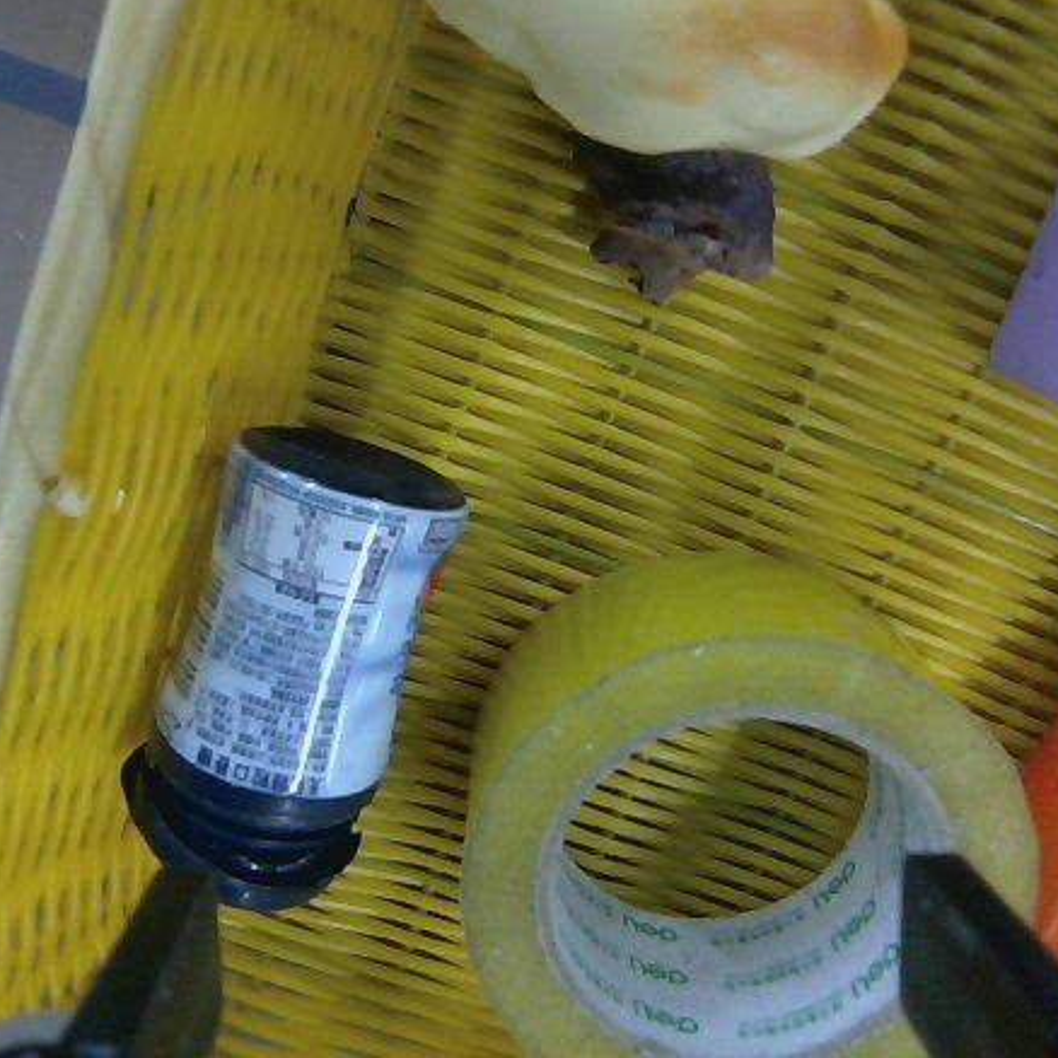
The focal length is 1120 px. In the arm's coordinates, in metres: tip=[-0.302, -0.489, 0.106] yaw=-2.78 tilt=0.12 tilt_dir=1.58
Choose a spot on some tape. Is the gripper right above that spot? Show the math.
Tape: pixel (670, 646)
Where the gripper would land: (545, 728)
Error right in the image ≈ 0.023 m
Error up in the image ≈ 0.016 m
Image right, in the arm's axes = (cos(yaw), sin(yaw)) = (cos(-2.78), sin(-2.78)) = (-0.935, -0.354)
Image up, in the arm's axes = (-sin(yaw), cos(yaw)) = (0.354, -0.935)
Move = error right × image right + error up × image up = 0.023 × (-0.935, -0.354) + 0.016 × (0.354, -0.935) = (-0.016, -0.023) m
Goal = tip + move = (-0.302, -0.489) + (-0.016, -0.023) = (-0.318, -0.512) m
Distance to move = √((-0.016)² + (-0.023)²) = 0.028 m
Lined up (within 0.02 m)? 0.028 ≥ 0.02, so no
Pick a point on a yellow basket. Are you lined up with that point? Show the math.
Yellow basket: pixel (810, 416)
Where the gripper would land: (545, 728)
Error right in the image ≈ 0.059 m
Error up in the image ≈ 0.052 m
Image right, in the arm's axes = (cos(yaw), sin(yaw)) = (cos(-2.78), sin(-2.78)) = (-0.935, -0.354)
Image up, in the arm's axes = (-sin(yaw), cos(yaw)) = (0.354, -0.935)
Move = error right × image right + error up × image up = 0.059 × (-0.935, -0.354) + 0.052 × (0.354, -0.935) = (-0.037, -0.070) m
Goal = tip + move = (-0.302, -0.489) + (-0.037, -0.070) = (-0.339, -0.559) m
Distance to move = √((-0.037)² + (-0.070)²) = 0.079 m
Lined up (within 0.02 m)? 0.079 ≥ 0.02, so no
